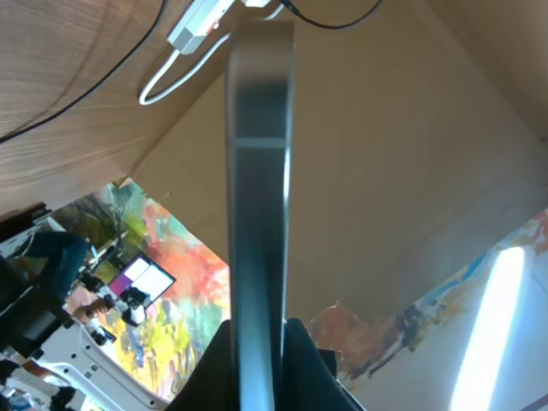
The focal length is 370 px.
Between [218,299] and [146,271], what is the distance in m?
0.55

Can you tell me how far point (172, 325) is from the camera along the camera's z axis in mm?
2725

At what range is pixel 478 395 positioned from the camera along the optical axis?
6.686ft

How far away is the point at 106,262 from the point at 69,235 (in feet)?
2.64

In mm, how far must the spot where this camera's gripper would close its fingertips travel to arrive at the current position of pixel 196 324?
2816

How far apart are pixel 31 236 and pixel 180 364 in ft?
8.46

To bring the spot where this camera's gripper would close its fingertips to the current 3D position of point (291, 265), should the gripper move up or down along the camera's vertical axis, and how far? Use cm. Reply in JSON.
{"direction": "down", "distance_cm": 12.7}

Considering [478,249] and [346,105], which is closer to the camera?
[346,105]

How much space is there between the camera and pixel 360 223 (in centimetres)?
94.5

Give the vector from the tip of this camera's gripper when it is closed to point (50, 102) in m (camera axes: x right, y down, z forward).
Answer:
(-0.213, -0.134, 0.255)

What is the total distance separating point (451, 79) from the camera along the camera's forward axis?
82.4 centimetres

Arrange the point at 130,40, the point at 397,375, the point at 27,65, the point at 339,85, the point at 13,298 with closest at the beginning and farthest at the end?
1. the point at 27,65
2. the point at 130,40
3. the point at 13,298
4. the point at 339,85
5. the point at 397,375

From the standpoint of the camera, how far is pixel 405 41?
31.68 inches

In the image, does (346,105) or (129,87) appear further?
(346,105)

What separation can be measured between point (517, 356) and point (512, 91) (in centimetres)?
228.8

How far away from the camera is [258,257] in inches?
2.38

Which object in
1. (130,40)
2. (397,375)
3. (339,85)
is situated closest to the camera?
(130,40)

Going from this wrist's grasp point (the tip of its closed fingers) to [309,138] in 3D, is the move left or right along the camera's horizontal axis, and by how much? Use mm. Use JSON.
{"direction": "right", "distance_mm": 88}

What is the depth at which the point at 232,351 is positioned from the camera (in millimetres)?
67

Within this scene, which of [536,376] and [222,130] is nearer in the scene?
[222,130]

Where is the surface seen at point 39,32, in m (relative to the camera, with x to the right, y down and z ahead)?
(-0.170, -0.125, 0.260)

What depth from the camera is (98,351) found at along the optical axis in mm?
459

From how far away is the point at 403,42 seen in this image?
806 mm

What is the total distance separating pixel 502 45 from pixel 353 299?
0.68 meters

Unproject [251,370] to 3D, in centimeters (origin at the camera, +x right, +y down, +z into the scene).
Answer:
(-0.4, 3.0, 6.6)

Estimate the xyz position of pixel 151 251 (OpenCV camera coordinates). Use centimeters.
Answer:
(-85.5, 32.2, 254.5)
